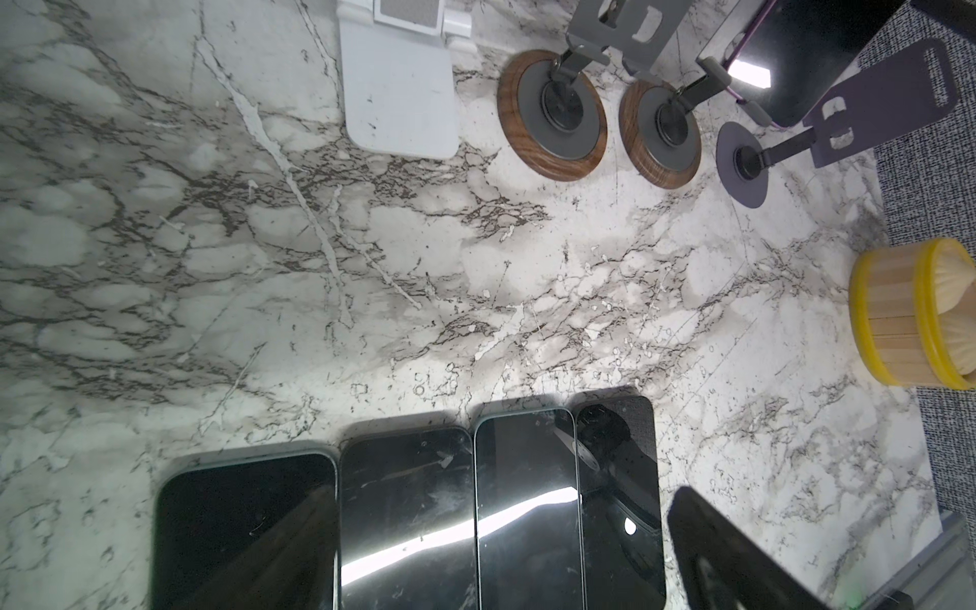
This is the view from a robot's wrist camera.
How far sideways must you move the gripper to be aligned with the phone stand seen at [660, 135]? Report lengths in inches. Just the number. Count right as positive. Answer: +5.4
How much up or down, in end-effector terms, separates the jaws' aim from the phone stand seen at [660, 135]? Report lengths in inches. Just the number. Use signs: + is down. Answer: -3.3
Measured only along the gripper's pointing direction, how far away from the fingertips is the phone stand seen at [660, 135]? Report lengths in inches. Just the number. Answer: 10.2
